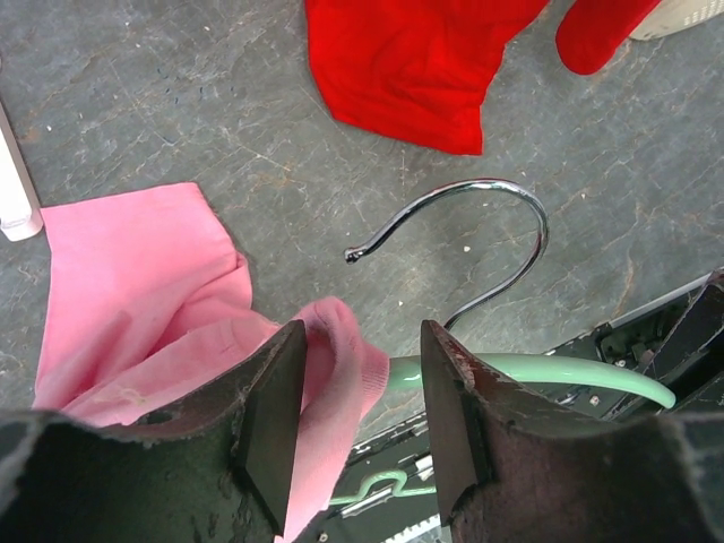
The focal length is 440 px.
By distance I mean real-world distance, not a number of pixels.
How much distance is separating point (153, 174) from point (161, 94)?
85mm

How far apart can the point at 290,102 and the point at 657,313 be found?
0.496 meters

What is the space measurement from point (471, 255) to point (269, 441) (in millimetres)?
439

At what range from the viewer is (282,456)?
0.104 meters

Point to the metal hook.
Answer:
(489, 184)

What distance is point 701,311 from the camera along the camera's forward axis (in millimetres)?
238

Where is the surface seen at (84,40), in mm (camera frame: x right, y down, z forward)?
(-292, -236, 447)

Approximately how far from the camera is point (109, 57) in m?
0.451

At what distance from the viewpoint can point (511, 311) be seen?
1.682ft

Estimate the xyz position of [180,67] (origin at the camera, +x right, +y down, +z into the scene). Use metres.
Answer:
(-0.198, -0.214, 0.460)

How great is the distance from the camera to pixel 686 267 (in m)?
0.542

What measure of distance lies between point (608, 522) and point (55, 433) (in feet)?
0.159

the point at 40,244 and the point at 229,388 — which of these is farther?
the point at 40,244

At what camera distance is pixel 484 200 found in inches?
19.92

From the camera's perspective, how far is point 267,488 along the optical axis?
0.089 m

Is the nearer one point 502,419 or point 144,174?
point 502,419

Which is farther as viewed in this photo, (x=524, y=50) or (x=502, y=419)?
(x=524, y=50)

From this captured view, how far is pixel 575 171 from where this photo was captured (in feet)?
1.707
